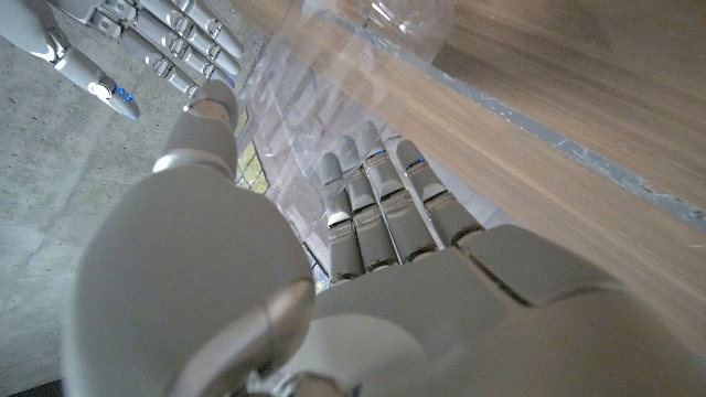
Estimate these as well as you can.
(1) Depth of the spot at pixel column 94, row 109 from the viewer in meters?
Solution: 0.633 meters.
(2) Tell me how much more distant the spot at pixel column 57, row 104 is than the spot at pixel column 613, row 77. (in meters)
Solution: 0.470 meters.
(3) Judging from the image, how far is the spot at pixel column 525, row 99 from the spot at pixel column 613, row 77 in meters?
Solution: 0.052 meters.
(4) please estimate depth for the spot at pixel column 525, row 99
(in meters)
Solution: 0.164 meters.
